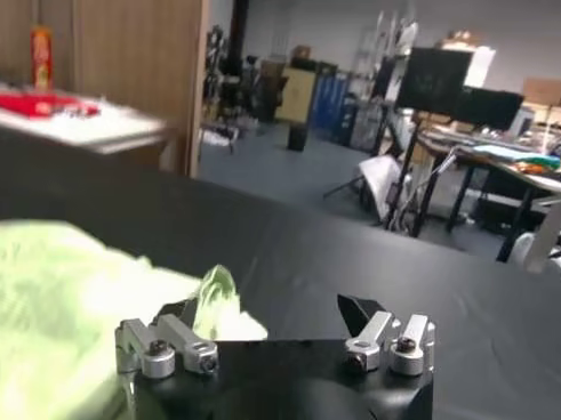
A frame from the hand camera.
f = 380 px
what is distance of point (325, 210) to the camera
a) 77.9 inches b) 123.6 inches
b
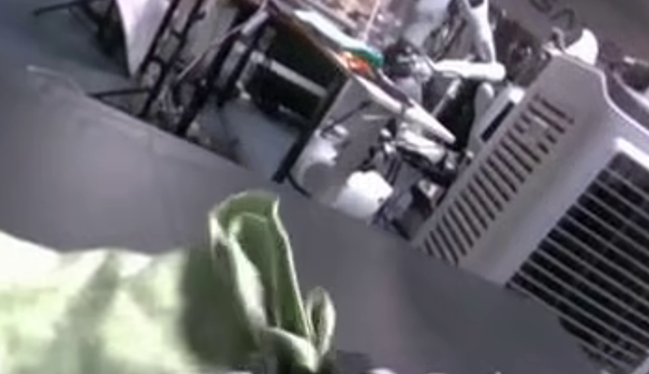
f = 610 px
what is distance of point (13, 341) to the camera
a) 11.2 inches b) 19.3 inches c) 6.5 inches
a
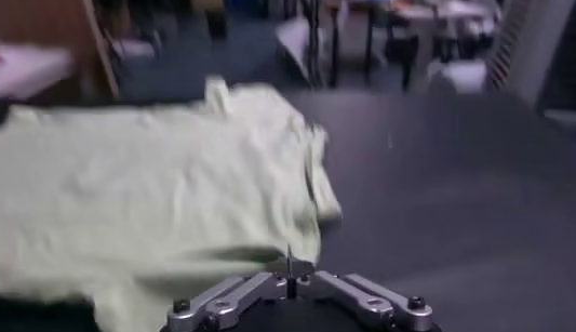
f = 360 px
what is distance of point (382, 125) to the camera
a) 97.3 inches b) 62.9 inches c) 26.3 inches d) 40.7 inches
c
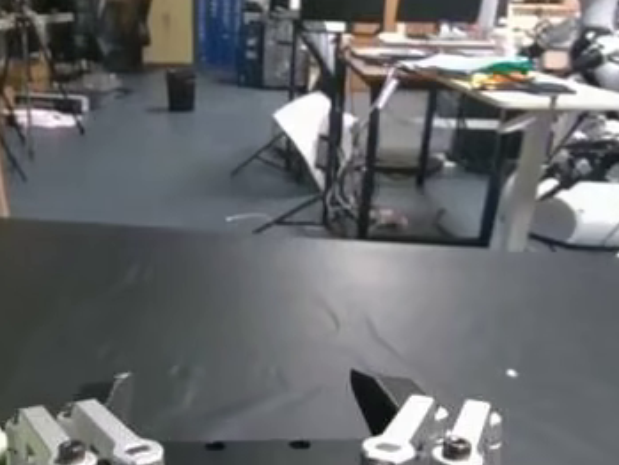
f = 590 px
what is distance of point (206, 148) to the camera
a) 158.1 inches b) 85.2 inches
a
